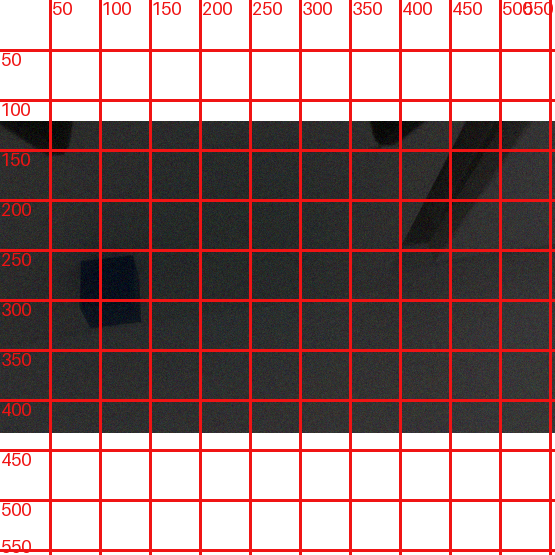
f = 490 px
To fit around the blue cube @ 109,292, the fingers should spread 0.05 metres.
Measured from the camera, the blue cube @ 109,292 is 0.45 metres away.
